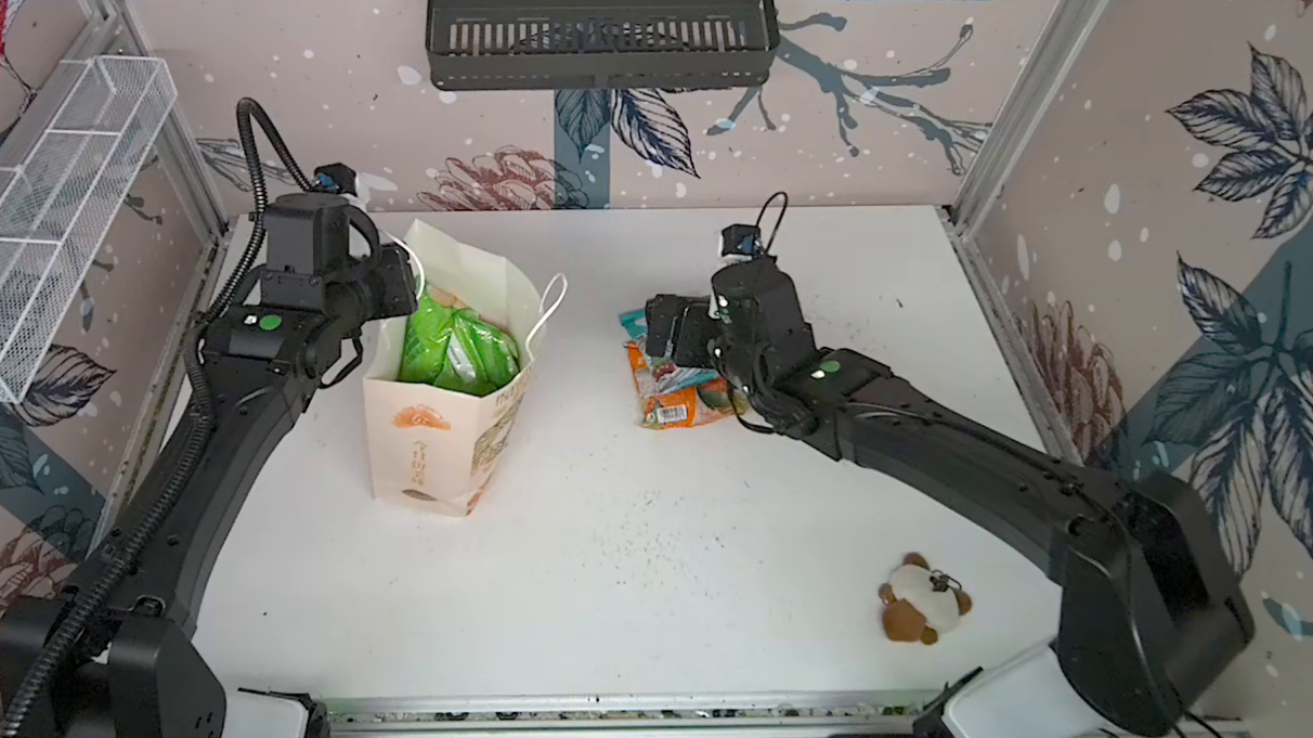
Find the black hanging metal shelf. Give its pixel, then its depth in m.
(560, 36), 1.067 m
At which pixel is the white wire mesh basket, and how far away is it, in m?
(117, 105), 0.933 m
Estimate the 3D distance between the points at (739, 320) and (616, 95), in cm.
54.7
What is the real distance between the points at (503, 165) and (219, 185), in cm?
44.1
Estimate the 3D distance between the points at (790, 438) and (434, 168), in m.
0.751
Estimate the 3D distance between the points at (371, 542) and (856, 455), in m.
0.572
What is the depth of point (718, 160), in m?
1.203
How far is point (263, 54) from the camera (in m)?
1.054
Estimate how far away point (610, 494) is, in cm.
93.9
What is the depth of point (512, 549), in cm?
89.5
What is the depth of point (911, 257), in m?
1.178
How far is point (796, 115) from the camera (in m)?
1.143
